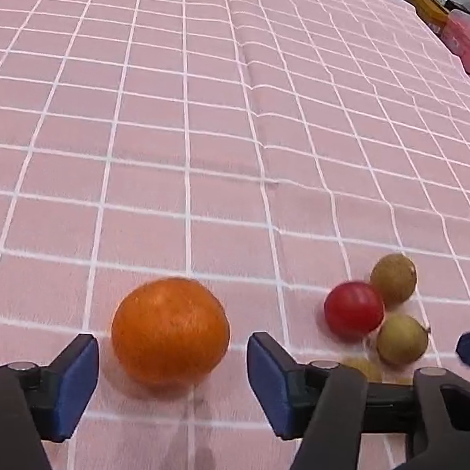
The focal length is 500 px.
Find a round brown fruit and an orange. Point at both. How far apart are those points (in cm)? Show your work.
Round brown fruit: at (403, 339), depth: about 22.1 cm
Orange: at (171, 327), depth: about 18.5 cm
Gap in the image plane: about 11.6 cm
Depth gap = 22.1 - 18.5 = 3.6 cm
Total distance = sqrt(gap in the image plane^2 + depth gap^2) = sqrt(11.6^2 + 3.6^2) = 12.1 cm
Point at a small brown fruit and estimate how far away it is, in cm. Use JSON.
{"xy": [393, 279], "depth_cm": 24.8}
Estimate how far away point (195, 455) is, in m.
0.186
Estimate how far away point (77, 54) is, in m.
0.371
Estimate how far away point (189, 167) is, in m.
0.302
